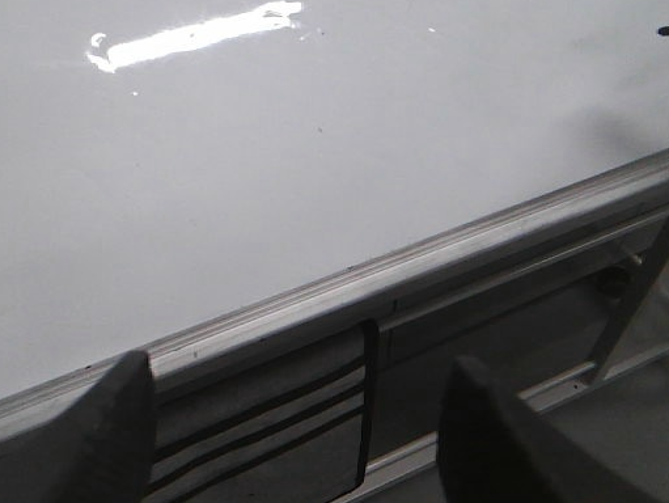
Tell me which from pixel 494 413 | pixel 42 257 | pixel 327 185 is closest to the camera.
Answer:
pixel 494 413

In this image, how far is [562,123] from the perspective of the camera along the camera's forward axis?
0.363m

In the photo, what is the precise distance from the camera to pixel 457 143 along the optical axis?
1.125 ft

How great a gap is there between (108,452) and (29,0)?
23.2cm

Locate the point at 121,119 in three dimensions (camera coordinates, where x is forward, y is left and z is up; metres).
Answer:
(0.278, 0.094, 0.058)

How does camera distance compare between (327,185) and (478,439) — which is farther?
(327,185)

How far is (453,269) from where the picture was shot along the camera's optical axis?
1.187 feet

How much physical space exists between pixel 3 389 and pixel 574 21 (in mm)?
337

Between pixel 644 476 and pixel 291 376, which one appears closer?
pixel 291 376

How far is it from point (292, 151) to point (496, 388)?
0.732ft

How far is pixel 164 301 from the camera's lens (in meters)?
0.306

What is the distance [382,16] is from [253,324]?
0.536 feet

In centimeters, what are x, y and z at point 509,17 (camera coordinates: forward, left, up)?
(33.4, -9.0, 12.1)

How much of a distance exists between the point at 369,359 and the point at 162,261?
0.211 m

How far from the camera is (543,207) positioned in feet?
1.213

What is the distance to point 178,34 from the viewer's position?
0.910ft

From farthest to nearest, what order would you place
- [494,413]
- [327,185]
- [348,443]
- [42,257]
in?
[348,443] > [327,185] > [42,257] > [494,413]

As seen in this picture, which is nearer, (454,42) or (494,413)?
(494,413)

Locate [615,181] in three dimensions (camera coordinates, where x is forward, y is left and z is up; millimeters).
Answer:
(383, -162, 41)

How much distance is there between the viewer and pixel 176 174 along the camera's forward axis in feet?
0.960

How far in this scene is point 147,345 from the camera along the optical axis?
30.8 centimetres

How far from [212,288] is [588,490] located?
0.826 feet

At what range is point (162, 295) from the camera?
30.5 cm
